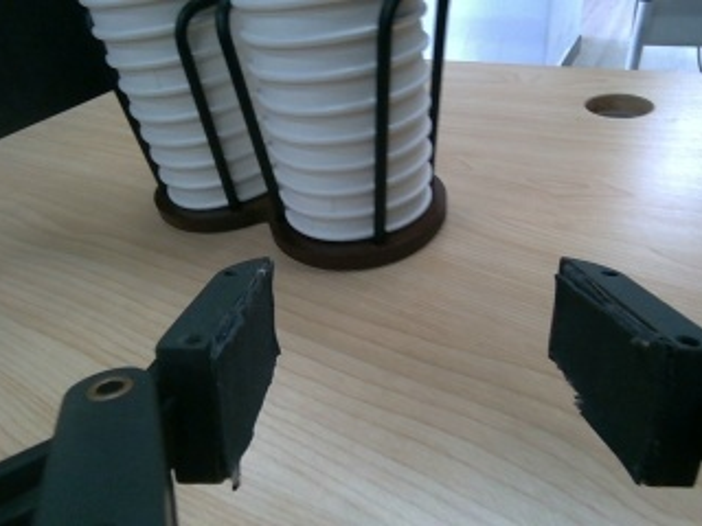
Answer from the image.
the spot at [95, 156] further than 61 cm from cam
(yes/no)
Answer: No.
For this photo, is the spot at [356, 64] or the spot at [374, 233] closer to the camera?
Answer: spot at [356, 64]
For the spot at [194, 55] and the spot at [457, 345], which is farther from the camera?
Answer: spot at [194, 55]
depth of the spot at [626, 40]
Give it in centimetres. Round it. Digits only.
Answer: 224
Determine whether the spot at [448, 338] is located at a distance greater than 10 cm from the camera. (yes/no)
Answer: Yes.
